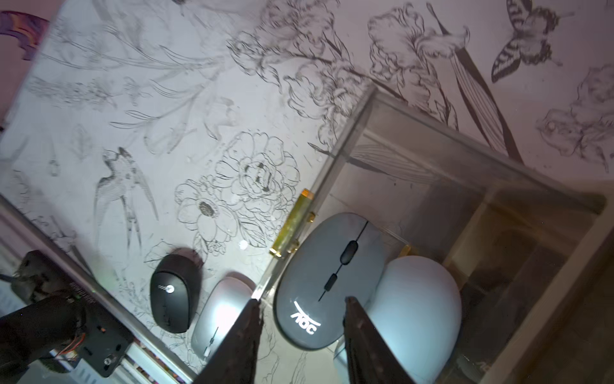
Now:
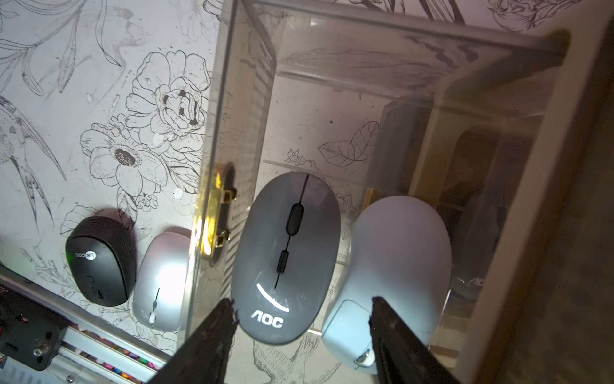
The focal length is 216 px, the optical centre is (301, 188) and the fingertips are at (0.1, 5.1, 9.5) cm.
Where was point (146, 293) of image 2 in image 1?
[206, 328]
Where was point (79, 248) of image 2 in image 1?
[162, 281]
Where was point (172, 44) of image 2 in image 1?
[259, 127]
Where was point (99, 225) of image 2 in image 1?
[178, 263]
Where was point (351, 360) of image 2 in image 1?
out of view
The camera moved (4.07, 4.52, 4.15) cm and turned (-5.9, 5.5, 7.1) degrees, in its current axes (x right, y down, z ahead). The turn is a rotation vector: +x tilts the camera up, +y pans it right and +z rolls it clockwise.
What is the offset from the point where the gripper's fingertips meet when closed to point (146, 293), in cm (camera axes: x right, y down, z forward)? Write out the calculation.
Match in image 1: (206, 328)
Lens distortion: small
With the camera's turn undone = (206, 328) rotated by (5.9, -5.5, -7.1) degrees = (204, 315)
Disparity in x = 204 − 146 = 58 px
Pixels from centre = 204 − 301 = -97 px
Depth = (focal length × move right − pixels from centre × move ahead) / disparity = (216 × 4.07 − (-97) × 4.15) / 58 = (879.12 − (-402.55)) / 58 = 1281.67 / 58 = 22.1 cm
Right of the camera ≈ -15.9 cm
Down from the camera ≈ 10.1 cm
From the fingertips = (right, down, depth) − fingertips = (-15.9, 10.1, 22.1) − (0.1, 5.1, 9.5) = (-16.0, 5.0, 12.6) cm
Between the fingers? no
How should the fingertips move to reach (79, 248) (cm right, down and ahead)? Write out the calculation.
Match in image 1: (162, 281)
Lens distortion: small
With the camera's turn undone = (162, 281) rotated by (5.9, -5.5, -7.1) degrees = (150, 279)
Disparity in x = 150 − 79 = 71 px
Pixels from centre = 150 − 301 = -151 px
Depth = (focal length × move right − pixels from centre × move ahead) / disparity = (216 × 4.07 − (-151) × 4.15) / 71 = (879.12 − (-626.65)) / 71 = 1505.77 / 71 = 21.2 cm
Right of the camera ≈ -21.9 cm
Down from the camera ≈ 5.6 cm
From the fingertips = (right, down, depth) − fingertips = (-21.9, 5.6, 21.2) − (0.1, 5.1, 9.5) = (-22.0, 0.5, 11.7) cm
Between the fingers? no
